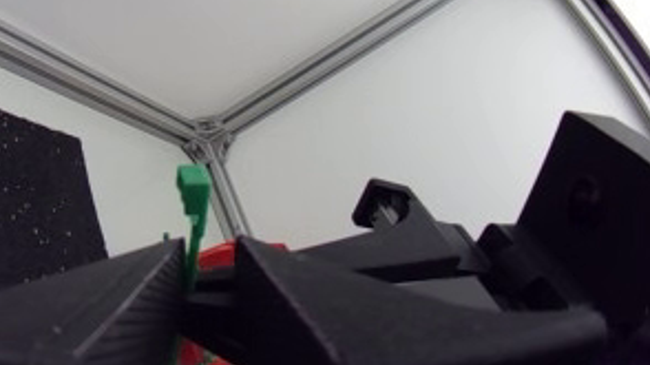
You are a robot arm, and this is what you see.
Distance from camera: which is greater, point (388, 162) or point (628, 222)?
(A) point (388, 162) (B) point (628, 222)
A
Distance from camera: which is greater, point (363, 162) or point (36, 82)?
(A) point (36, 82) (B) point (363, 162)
B
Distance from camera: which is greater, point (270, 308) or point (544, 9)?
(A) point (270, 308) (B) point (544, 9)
B
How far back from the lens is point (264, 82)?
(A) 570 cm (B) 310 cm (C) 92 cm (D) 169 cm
C
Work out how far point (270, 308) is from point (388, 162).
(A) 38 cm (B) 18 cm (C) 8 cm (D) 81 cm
D
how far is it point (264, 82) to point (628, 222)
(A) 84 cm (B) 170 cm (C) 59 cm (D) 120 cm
A
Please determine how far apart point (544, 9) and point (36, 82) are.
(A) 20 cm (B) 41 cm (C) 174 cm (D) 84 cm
D
